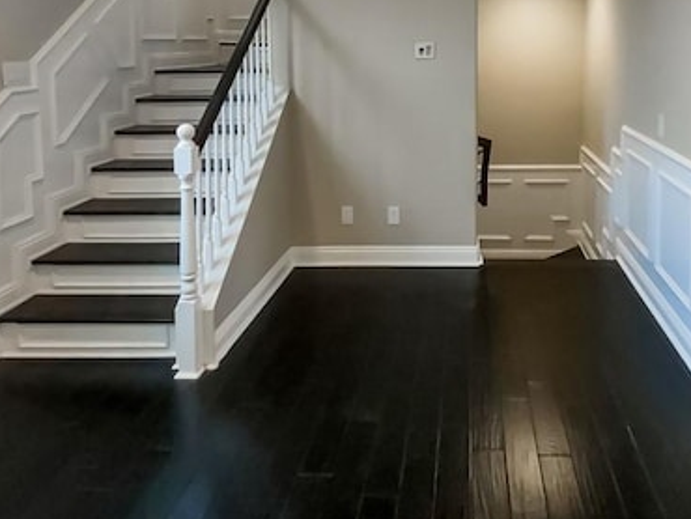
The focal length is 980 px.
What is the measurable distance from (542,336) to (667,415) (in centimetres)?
113

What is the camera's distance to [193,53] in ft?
24.6

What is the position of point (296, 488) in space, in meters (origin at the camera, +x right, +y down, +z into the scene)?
(-0.16, 0.76, 3.31)

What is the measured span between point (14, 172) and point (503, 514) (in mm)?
3095

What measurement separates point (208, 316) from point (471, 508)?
1868 millimetres

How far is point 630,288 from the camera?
578 cm

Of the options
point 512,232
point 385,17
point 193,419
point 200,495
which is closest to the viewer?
point 200,495

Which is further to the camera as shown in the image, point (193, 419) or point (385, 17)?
point (385, 17)

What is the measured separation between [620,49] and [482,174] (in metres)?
1.67

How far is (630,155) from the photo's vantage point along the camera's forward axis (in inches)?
238

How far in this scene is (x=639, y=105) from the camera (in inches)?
227

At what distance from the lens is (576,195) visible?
327 inches

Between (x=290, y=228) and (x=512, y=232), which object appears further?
(x=512, y=232)

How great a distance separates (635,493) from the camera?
125 inches

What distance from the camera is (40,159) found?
5212 millimetres

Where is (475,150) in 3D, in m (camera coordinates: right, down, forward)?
(0.86, -0.72, 6.44)

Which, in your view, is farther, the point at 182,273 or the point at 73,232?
the point at 73,232

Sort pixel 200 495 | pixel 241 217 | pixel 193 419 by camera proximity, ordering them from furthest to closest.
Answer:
pixel 241 217
pixel 193 419
pixel 200 495

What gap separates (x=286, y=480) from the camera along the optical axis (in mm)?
3370

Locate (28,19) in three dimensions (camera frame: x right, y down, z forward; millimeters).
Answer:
(-1596, -1216, 5136)

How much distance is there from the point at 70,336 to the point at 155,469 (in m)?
1.46

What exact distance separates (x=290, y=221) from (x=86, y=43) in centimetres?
169

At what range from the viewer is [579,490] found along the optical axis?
320cm
